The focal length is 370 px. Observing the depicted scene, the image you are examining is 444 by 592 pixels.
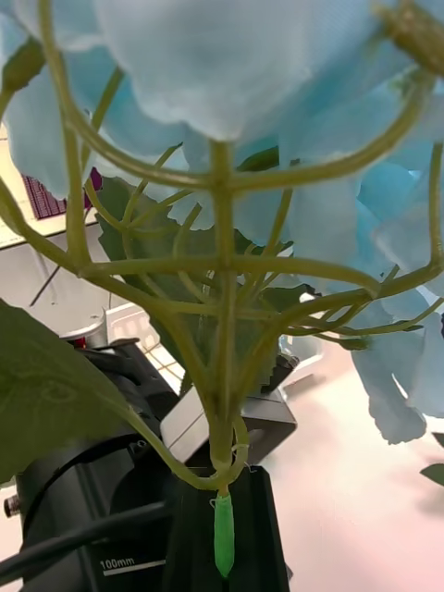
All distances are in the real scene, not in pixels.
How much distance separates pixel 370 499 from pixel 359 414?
0.416 ft

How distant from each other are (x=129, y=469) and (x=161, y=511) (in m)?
0.030

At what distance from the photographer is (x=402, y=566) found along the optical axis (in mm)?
327

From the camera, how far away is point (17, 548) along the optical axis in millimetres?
395

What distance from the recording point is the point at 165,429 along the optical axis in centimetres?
15.8

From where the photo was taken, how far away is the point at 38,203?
171.5cm

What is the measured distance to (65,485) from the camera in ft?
0.525

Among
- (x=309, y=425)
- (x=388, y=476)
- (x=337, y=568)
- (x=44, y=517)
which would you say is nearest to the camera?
(x=44, y=517)

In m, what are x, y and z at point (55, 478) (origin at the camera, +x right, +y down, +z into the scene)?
(-0.075, 0.085, 0.168)

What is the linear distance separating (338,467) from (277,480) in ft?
0.241

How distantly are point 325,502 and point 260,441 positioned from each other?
30.7 cm

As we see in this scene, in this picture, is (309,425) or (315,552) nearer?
(315,552)

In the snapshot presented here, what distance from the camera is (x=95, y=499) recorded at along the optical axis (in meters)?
0.152

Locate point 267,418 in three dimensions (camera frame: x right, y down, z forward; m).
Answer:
(0.020, 0.047, 0.142)

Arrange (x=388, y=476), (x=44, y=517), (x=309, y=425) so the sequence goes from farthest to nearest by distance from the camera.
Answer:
(x=309, y=425) → (x=388, y=476) → (x=44, y=517)

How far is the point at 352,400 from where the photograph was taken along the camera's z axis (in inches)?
20.54

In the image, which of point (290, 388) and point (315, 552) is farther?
point (290, 388)

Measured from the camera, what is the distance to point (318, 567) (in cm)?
33.6

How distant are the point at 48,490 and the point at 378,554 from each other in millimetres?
327

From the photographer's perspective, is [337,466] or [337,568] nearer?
[337,568]

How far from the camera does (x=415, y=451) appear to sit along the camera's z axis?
432 mm

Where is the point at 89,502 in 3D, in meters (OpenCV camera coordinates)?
(-0.054, 0.086, 0.151)

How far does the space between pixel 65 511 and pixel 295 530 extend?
0.299m
